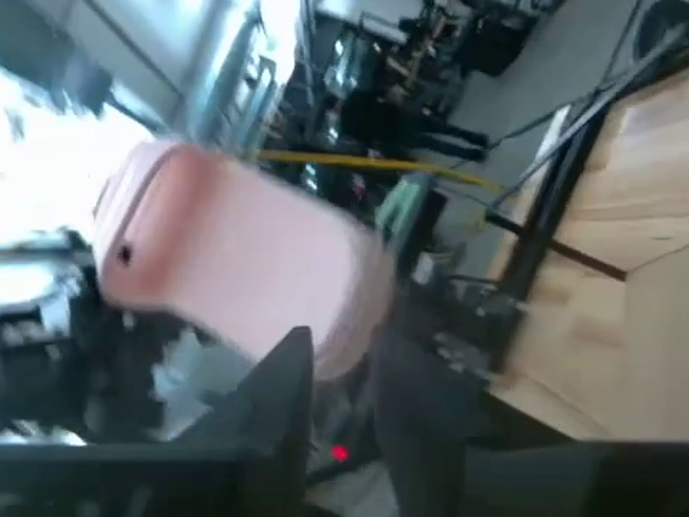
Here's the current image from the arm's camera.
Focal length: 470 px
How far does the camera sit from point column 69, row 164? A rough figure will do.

127 inches

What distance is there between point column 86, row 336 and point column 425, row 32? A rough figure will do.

209 inches

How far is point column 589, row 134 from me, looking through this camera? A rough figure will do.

28 inches

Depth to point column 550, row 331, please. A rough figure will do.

24 inches

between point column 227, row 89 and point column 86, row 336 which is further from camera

point column 227, row 89

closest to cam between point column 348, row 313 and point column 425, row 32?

point column 348, row 313

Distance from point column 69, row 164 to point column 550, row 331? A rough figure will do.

139 inches

